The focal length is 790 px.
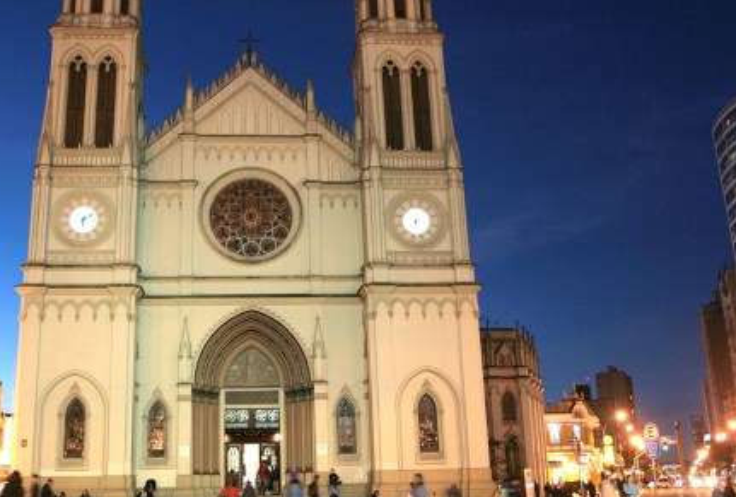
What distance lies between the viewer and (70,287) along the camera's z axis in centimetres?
3413

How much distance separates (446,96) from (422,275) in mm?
9817

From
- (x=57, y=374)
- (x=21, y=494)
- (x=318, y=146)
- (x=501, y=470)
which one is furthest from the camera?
(x=501, y=470)

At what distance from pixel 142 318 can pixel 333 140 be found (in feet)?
42.2

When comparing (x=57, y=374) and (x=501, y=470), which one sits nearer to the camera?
(x=57, y=374)

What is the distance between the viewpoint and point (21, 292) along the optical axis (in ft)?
110

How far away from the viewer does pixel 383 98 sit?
134 feet

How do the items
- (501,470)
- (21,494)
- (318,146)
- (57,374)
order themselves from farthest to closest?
1. (501,470)
2. (318,146)
3. (57,374)
4. (21,494)

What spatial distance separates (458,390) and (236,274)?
11518mm

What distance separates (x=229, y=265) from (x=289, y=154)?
6383mm

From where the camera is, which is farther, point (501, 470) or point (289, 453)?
point (501, 470)

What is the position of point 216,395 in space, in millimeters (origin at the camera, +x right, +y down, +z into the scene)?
(-7140, 6869, 36297)

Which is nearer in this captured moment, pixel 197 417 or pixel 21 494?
pixel 21 494

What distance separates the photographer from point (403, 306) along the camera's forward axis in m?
36.7

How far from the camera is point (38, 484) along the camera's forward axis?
1168 inches

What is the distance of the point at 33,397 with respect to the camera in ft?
107

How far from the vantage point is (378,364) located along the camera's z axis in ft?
116

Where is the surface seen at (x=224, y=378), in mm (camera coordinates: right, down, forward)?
(-6790, 6113, 36612)

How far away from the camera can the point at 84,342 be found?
33.8m

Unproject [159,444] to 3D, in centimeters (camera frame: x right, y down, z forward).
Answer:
(-931, 876, 3430)

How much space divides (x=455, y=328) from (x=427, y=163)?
326 inches

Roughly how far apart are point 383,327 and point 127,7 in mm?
21111

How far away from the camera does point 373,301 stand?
36.4 m
